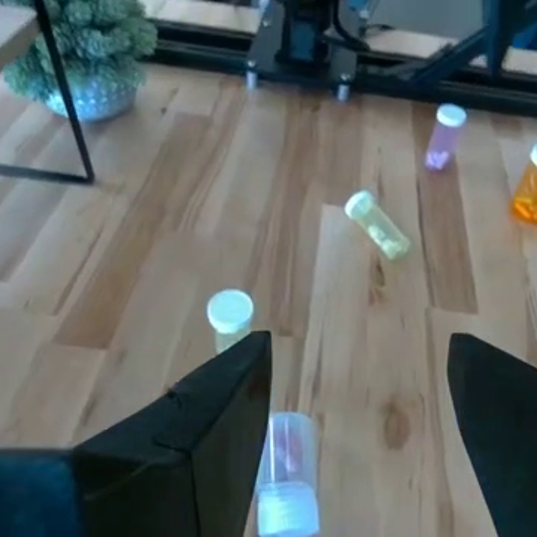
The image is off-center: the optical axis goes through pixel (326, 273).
from the fingertips to the yellow-green bottle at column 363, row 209, what's the x, y, z offset in centimeters? axes are x right, y forward, z up.
(2.2, 30.9, 7.4)

